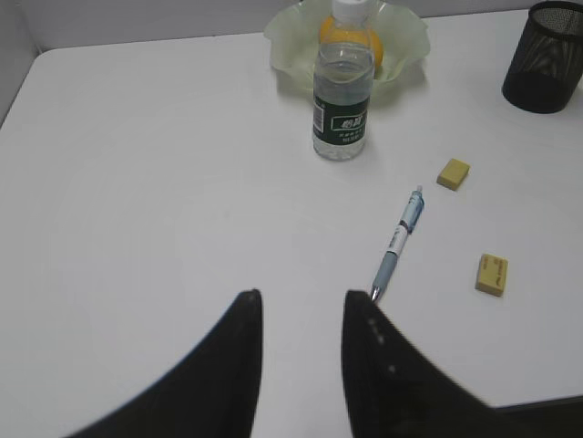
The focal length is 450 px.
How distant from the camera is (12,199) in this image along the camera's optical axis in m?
0.48

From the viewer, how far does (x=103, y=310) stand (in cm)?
38.7

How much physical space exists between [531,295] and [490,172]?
0.15 m

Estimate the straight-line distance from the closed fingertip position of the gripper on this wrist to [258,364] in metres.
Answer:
0.02

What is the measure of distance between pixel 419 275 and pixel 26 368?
1.090 ft

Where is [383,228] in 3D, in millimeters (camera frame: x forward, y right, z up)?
(437, 90, -25)

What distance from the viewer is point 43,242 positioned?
0.44m

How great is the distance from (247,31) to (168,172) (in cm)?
30.8

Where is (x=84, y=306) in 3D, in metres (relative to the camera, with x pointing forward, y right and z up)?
(0.391, -0.179, -0.089)

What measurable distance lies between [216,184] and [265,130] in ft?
0.33

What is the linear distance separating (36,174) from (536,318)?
20.27 inches

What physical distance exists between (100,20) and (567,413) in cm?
71.2

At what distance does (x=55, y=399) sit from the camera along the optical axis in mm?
340

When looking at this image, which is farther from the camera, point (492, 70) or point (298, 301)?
point (492, 70)

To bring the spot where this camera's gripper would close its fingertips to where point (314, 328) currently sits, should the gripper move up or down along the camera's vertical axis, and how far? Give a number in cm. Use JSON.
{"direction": "down", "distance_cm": 7.2}

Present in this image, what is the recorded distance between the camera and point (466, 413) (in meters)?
0.07

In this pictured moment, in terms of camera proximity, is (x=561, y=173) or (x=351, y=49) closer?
(x=351, y=49)

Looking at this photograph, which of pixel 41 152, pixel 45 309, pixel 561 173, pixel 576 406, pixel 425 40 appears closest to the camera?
pixel 576 406

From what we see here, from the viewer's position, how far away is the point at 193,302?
15.35 inches

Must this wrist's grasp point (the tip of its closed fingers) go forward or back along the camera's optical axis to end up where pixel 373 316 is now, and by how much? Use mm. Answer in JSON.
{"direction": "back", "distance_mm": 20}

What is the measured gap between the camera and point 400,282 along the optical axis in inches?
15.63

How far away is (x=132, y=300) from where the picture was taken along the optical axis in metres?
0.39

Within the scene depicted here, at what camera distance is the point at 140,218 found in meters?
0.45

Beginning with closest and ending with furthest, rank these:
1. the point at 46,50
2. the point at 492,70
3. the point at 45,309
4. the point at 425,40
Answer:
the point at 45,309, the point at 425,40, the point at 492,70, the point at 46,50

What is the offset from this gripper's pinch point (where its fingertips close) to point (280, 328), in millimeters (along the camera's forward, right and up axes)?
(251, -12, -73)

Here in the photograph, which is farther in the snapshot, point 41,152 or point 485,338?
point 41,152

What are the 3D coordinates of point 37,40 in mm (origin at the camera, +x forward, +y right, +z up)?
(665, -373, 238)
